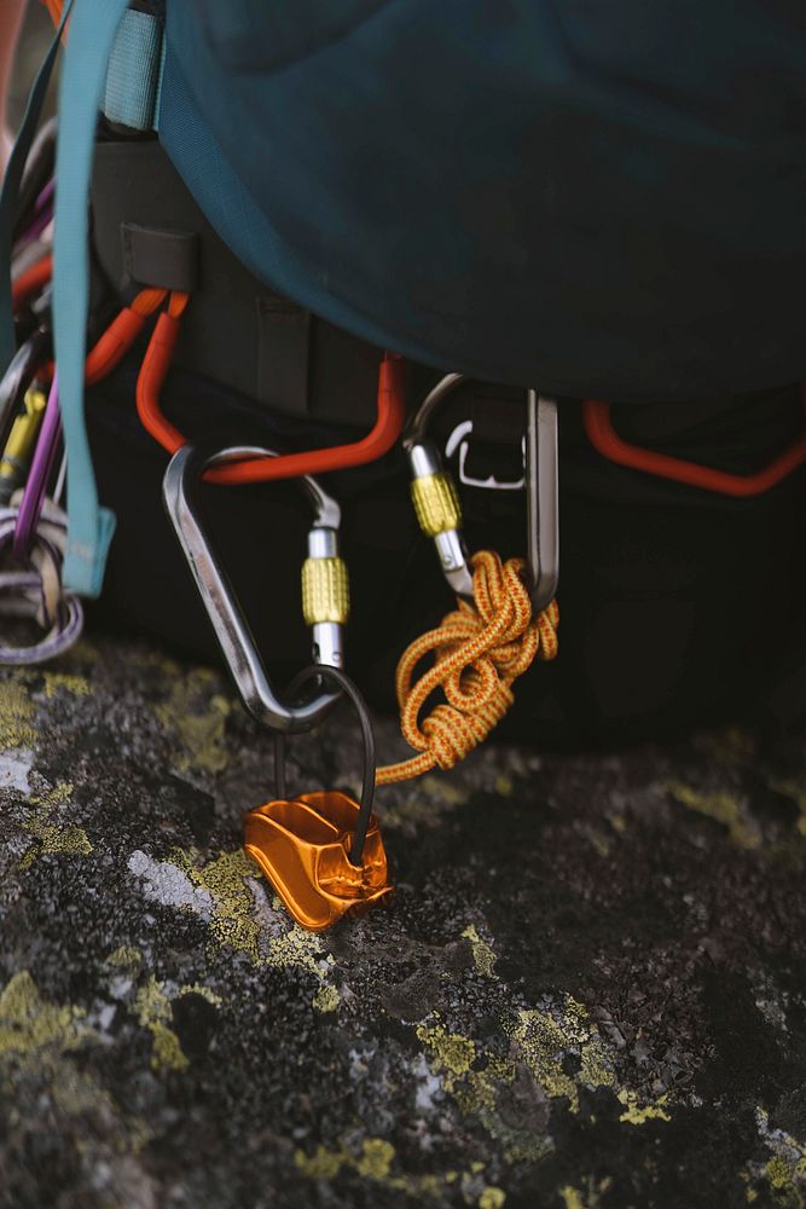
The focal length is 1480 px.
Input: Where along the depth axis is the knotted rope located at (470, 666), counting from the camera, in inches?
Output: 21.2 inches
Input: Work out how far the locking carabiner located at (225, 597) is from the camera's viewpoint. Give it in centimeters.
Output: 53.1 centimeters
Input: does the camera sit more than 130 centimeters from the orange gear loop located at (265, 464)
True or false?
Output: false
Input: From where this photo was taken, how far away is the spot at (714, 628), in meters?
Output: 0.586 meters
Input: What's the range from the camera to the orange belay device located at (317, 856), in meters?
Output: 0.506 meters
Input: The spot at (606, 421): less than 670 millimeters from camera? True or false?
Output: true
